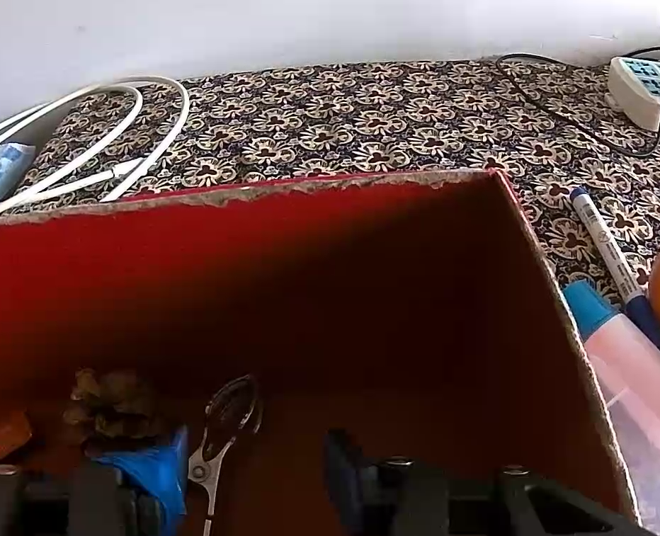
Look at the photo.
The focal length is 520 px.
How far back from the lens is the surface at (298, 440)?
8.8 inches

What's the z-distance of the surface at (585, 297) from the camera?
10.1 inches

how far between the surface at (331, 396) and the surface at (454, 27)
16.3 inches

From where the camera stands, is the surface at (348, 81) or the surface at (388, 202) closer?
The surface at (388, 202)

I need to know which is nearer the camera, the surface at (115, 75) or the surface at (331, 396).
The surface at (331, 396)

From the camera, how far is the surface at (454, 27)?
19.2 inches

